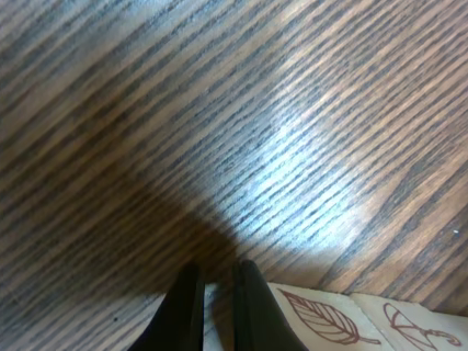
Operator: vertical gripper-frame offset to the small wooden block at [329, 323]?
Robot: down 7 millimetres
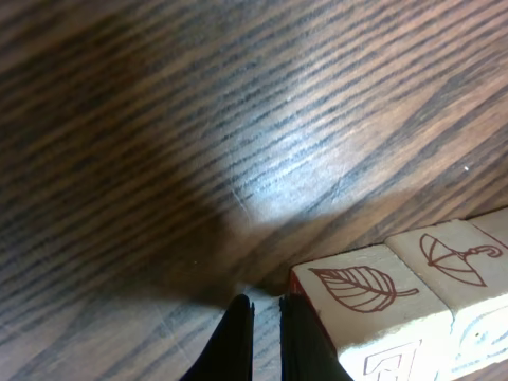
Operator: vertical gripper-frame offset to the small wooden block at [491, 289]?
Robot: up 11 millimetres
